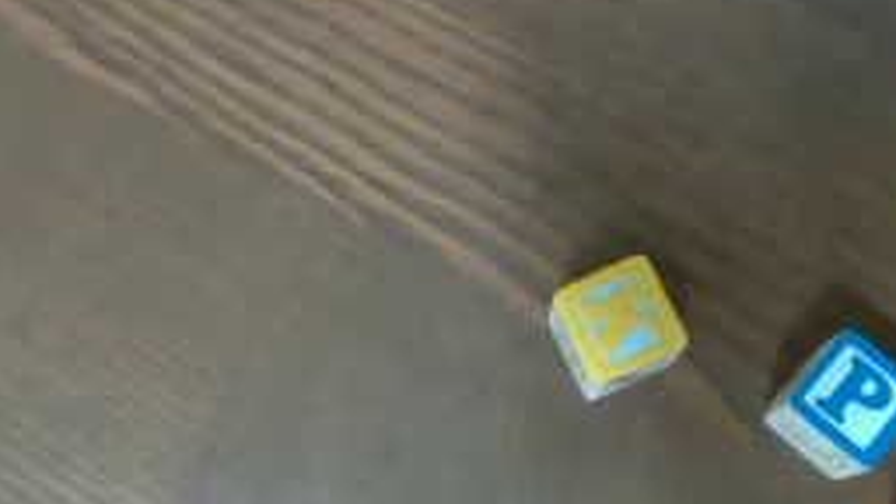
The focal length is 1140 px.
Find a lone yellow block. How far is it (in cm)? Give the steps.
Pixel: (624, 323)
Edge pixels: (588, 273), (641, 380)
Apparent span = sqrt((641 - 588)**2 + (380 - 273)**2) = 119 px
Physical span ~ 3.4 cm
Distance from the camera = focal length * physical span / apparent span = 1140 * 3.4 / 119 = 32.6 cm
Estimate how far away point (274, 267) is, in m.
0.37
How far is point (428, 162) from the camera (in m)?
0.38
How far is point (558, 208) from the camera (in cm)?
37.1
